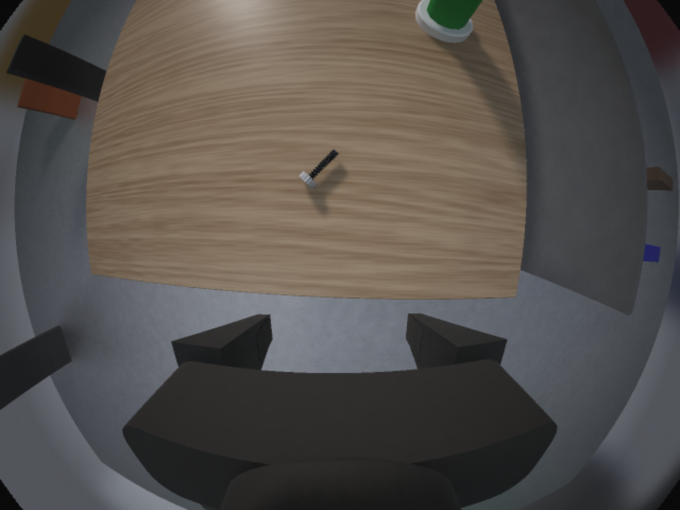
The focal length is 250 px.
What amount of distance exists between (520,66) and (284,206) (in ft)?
2.474

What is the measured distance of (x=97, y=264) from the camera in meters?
0.333

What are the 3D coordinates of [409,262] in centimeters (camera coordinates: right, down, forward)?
(8.9, 1.0, 31.6)

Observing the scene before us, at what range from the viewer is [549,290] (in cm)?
124.9

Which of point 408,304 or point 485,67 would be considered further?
point 408,304

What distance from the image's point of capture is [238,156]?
29.8 centimetres

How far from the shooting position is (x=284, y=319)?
4.316ft

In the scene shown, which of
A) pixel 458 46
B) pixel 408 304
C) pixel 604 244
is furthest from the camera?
pixel 408 304

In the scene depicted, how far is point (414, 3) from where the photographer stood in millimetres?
246

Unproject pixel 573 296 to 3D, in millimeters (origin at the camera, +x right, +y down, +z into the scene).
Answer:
(1673, 301, 1253)

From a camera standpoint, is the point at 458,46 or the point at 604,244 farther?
the point at 604,244

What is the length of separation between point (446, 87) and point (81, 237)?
246.7 centimetres

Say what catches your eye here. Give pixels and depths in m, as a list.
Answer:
- bolt [322,166]: 0.284 m

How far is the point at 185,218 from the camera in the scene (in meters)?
0.314

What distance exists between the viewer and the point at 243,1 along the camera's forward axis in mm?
249

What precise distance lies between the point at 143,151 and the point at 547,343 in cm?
223.1

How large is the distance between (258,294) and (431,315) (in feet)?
3.089

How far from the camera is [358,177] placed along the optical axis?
0.984 feet
